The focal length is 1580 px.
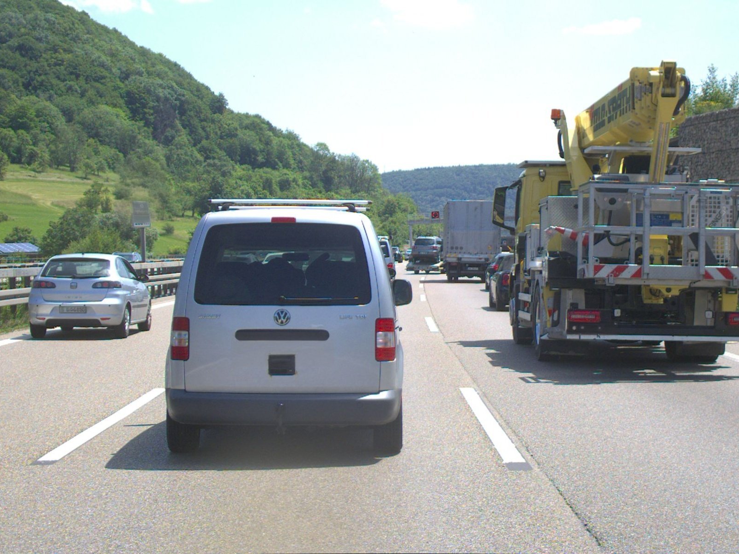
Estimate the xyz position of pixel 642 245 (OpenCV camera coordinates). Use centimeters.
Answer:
(358, -41, 2074)

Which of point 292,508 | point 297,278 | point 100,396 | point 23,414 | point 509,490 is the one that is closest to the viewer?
point 292,508

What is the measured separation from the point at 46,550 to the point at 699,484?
14.9 feet

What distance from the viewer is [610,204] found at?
20701 millimetres

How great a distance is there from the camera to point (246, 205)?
38.6ft

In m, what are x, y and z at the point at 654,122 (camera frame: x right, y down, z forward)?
(3.44, -1.85, 19.06)

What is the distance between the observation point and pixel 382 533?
8.56 metres

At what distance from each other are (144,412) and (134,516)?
5.77m

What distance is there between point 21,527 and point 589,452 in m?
4.81

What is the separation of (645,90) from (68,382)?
25.0 feet

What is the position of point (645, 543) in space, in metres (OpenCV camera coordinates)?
(1.45, 1.39, 8.29)

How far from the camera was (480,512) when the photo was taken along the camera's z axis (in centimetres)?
924

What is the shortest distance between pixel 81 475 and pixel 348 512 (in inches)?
94.1

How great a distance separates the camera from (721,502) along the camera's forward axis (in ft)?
31.7

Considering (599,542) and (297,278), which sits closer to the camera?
(599,542)

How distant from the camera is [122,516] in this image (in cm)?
905

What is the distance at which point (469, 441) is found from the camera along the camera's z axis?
12.7 meters

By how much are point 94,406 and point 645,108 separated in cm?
819

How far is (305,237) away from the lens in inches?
510

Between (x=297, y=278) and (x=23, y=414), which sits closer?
(x=297, y=278)

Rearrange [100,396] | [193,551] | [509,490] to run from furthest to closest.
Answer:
1. [100,396]
2. [509,490]
3. [193,551]

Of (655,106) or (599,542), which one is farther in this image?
(655,106)

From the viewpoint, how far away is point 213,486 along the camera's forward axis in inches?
401
